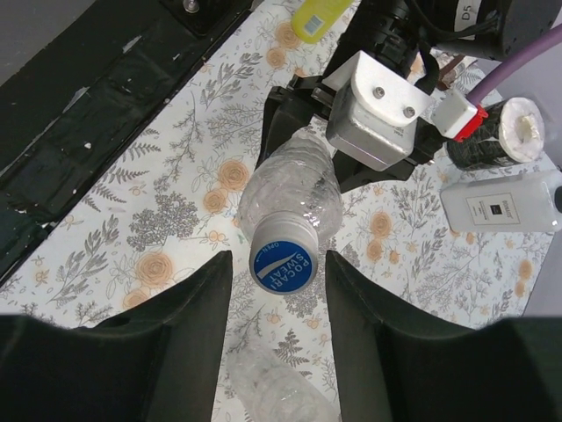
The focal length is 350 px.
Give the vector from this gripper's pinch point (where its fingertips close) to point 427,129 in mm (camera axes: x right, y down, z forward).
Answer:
(80, -65, 35)

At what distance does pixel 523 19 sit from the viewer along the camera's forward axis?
7.33 inches

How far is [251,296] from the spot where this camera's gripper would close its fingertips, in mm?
304

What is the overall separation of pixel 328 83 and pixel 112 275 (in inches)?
12.13

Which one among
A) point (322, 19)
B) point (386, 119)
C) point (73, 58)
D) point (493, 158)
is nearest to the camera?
point (386, 119)

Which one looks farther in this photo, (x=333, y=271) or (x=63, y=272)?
(x=63, y=272)

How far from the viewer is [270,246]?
0.143m

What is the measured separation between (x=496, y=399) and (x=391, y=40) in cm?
23.9

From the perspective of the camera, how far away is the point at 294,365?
0.458 meters

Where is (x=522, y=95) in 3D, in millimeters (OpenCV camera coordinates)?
(488, -241, 688)

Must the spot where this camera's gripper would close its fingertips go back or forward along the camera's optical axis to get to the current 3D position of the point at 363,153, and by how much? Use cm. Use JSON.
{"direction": "forward", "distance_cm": 3.6}

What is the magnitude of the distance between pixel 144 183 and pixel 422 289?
1.455 feet

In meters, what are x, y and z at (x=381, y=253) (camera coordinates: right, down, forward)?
(0.152, 0.059, 0.523)

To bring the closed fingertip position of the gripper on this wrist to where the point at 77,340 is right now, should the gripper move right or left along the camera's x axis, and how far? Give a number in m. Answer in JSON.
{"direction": "left", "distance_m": 0.024}

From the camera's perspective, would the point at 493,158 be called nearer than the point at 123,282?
No

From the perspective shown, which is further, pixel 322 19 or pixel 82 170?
pixel 322 19

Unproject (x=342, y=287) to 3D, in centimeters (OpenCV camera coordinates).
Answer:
(1.9, 2.2, 10.7)

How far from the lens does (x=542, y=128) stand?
526 mm

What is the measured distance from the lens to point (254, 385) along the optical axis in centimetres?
36.7

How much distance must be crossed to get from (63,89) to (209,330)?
38.0 centimetres

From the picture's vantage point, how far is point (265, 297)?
1.464ft

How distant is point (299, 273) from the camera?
147 mm

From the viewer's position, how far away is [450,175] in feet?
1.934

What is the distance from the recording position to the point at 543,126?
1.728 feet

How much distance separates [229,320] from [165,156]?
212 millimetres

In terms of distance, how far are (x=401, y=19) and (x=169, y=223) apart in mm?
309

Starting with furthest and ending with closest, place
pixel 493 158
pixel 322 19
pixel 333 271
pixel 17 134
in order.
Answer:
1. pixel 493 158
2. pixel 322 19
3. pixel 17 134
4. pixel 333 271
